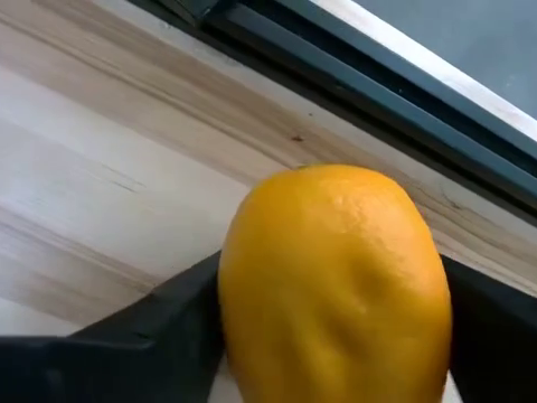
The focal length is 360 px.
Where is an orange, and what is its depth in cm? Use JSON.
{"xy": [335, 297], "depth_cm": 7.0}
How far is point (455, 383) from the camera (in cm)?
8.4
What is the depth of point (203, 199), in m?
0.114
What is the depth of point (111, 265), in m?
0.104
